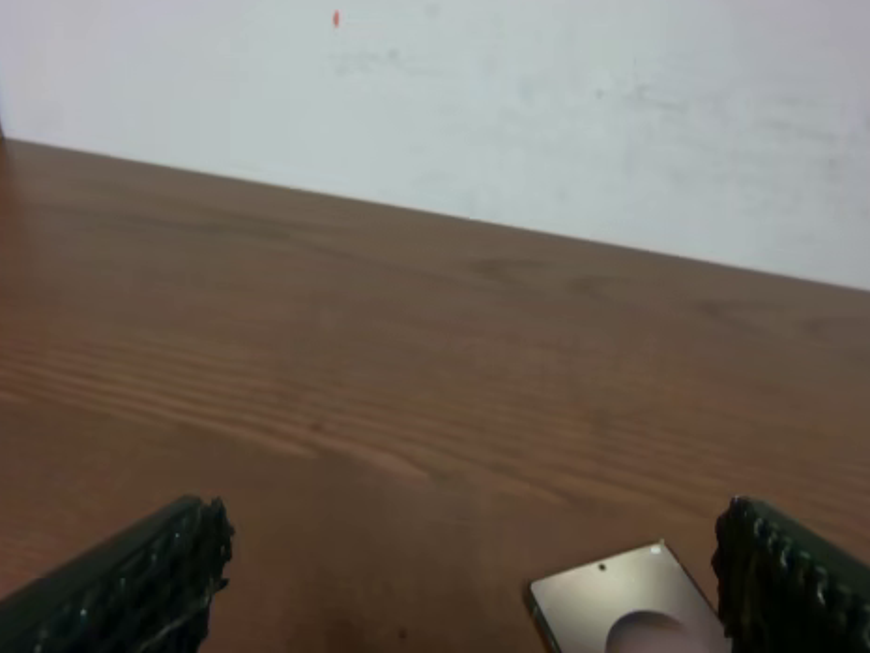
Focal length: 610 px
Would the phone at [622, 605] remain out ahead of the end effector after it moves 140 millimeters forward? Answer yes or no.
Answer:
no
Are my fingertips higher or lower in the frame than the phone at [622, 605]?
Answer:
higher
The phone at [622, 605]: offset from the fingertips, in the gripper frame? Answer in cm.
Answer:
right by 6.4 centimeters, down by 15.4 centimeters, forward by 10.9 centimeters
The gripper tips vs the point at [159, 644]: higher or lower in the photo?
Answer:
higher
